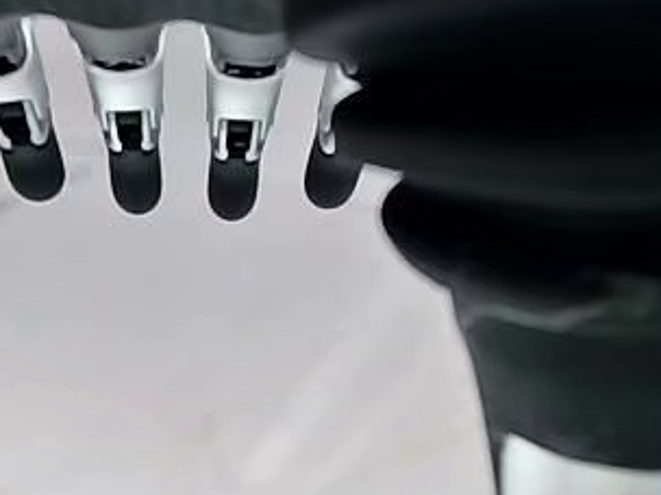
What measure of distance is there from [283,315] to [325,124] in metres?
0.63

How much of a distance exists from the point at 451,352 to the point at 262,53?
852 millimetres

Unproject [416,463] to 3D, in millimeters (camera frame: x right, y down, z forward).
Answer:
(145, 370, 1140)

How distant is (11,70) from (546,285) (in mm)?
107

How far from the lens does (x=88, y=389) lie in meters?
0.74

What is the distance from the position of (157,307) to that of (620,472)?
26.34 inches

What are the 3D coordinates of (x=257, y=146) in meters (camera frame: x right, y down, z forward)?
(-0.020, -0.027, 0.186)

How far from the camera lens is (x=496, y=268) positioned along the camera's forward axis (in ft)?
0.21

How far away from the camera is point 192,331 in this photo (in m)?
0.74

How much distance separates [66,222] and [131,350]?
0.19 metres

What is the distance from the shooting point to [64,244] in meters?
0.61

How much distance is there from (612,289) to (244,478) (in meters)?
1.00

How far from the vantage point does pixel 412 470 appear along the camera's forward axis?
1153 mm

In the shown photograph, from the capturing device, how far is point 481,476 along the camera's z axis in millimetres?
1259

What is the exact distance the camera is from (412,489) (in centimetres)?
119.8

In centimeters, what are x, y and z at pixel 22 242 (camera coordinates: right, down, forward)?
(-28.2, -0.6, 59.2)

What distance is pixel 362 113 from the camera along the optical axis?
0.245 ft

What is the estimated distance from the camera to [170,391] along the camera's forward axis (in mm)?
794
